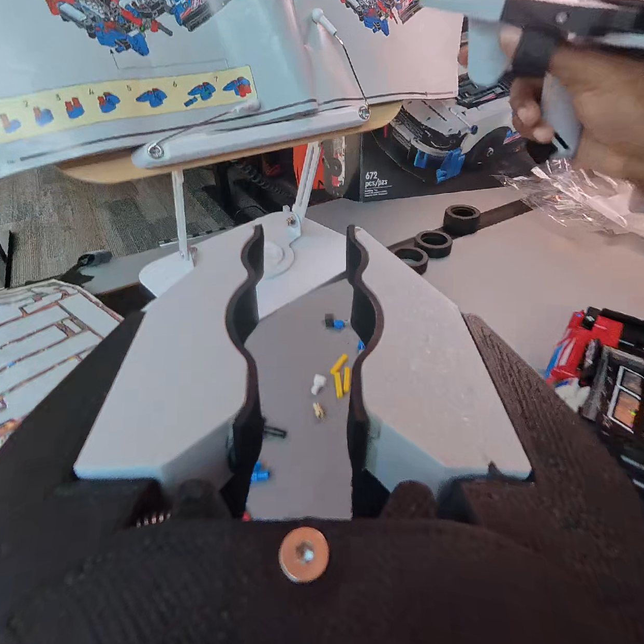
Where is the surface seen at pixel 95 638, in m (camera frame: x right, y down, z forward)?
(-0.024, 0.032, 0.047)

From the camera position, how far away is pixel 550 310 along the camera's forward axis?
0.405 meters

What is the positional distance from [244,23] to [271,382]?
28.4 centimetres

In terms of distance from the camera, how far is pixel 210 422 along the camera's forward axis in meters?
0.072

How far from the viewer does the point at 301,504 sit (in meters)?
0.269

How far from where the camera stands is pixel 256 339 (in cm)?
37.8

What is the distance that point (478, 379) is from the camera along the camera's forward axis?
82mm

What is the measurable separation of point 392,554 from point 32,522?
0.048 meters

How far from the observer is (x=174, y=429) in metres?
0.071

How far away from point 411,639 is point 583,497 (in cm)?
3.4

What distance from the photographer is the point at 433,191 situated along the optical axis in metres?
0.602

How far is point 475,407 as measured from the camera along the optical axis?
0.252ft

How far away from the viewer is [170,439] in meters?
0.070

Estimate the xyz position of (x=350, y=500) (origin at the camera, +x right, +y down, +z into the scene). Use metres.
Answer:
(0.017, 0.105, 0.270)

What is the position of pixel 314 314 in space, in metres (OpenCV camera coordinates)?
(-0.008, -0.011, 0.403)
